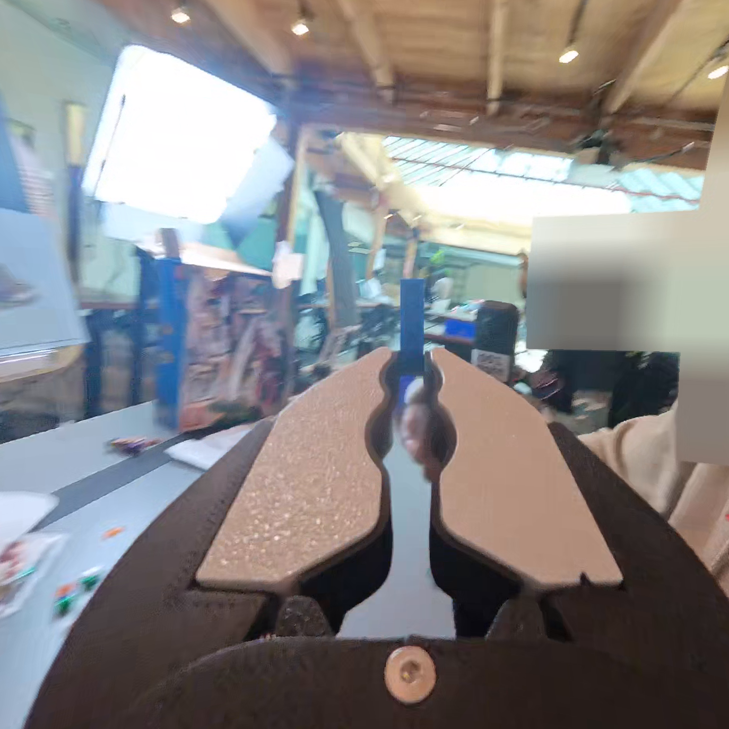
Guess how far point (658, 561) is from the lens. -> 2.4 inches
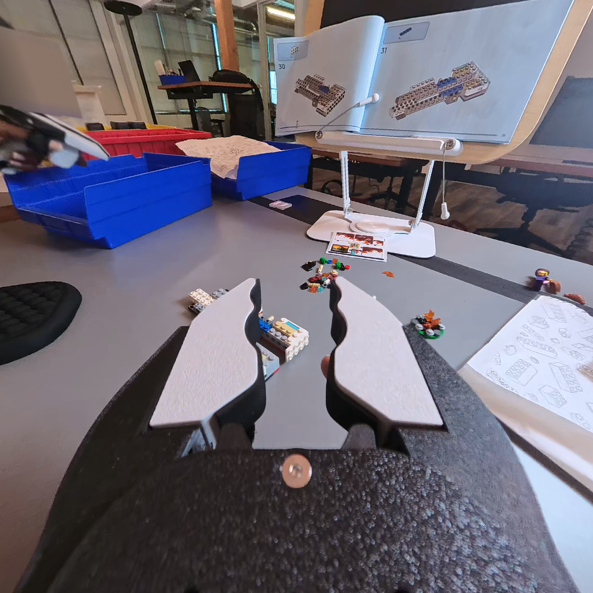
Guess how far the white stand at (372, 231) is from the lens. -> 18.3 inches
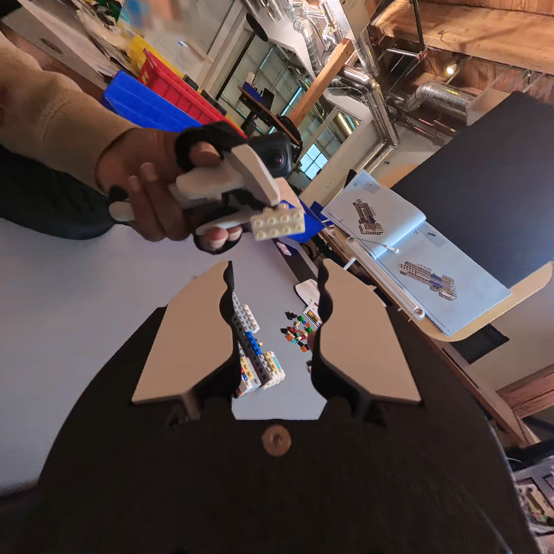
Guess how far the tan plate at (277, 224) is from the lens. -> 5.6 inches
